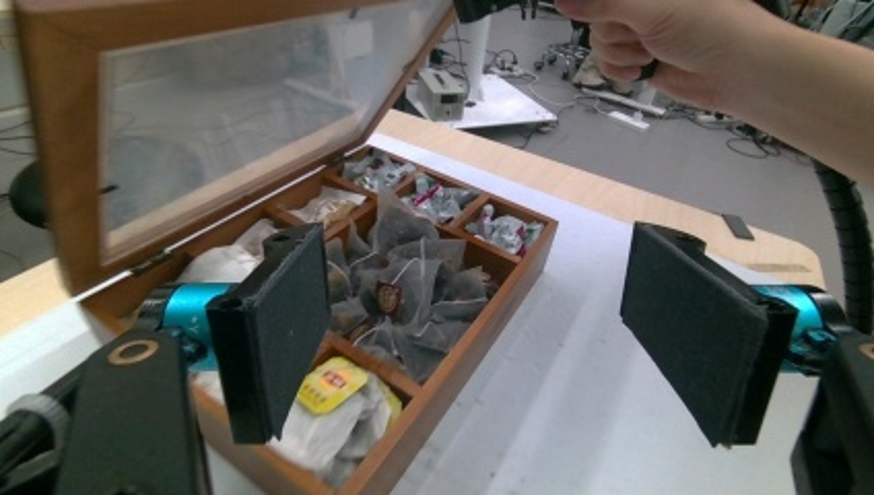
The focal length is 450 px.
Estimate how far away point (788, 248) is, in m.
0.482
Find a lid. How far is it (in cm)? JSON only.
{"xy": [200, 97], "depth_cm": 19.0}
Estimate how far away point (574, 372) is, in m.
0.306
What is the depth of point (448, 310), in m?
0.285
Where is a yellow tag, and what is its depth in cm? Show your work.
Pixel: (334, 380)
Endpoints: (303, 406), (353, 366)
Size in the image = sqrt((353 - 303)^2 + (406 - 366)^2) = 64 px
True size: about 3.1 cm
Distance from the camera = focal length * true size / size in the image = 450 * 3.1 / 64 = 21.8 cm
